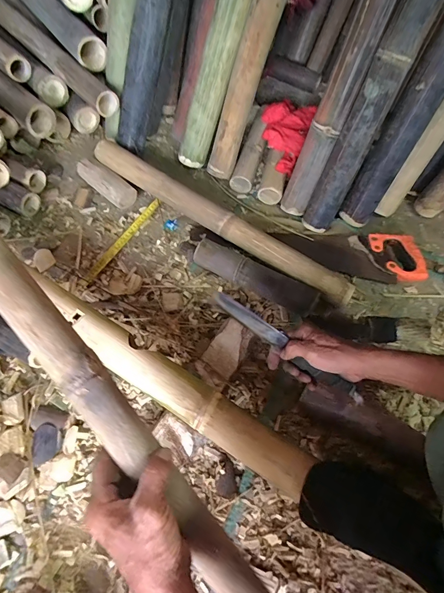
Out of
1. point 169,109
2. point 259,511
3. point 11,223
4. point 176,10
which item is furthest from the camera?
point 169,109

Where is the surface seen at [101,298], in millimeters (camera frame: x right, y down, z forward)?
(-245, 3, 702)

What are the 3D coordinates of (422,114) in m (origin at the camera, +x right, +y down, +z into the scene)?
(0.372, -0.337, 0.639)

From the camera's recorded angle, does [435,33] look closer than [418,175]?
Yes

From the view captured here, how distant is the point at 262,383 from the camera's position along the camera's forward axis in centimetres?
63.9

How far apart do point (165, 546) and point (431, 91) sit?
778mm

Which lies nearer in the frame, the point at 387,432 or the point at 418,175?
the point at 387,432

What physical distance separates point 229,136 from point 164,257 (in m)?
0.308

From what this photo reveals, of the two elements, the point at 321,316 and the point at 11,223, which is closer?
the point at 321,316

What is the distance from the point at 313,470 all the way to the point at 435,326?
40.9 centimetres

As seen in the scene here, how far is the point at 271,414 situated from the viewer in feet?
2.017

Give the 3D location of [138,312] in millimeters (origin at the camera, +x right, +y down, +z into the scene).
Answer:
(-168, 31, 692)

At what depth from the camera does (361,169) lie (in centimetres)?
71.4

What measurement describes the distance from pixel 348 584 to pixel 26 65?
1.192 meters

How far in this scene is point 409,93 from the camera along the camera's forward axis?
24.19 inches

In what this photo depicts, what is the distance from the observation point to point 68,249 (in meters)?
0.764

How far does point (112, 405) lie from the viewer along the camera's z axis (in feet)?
1.146

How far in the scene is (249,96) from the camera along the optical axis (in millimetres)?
724

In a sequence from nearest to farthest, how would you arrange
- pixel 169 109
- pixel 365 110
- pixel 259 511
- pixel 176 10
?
pixel 259 511 → pixel 365 110 → pixel 176 10 → pixel 169 109

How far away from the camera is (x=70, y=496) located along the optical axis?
0.544 m

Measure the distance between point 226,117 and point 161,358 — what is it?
540 mm

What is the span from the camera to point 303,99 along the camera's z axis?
105.1 centimetres

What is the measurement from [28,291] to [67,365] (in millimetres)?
85
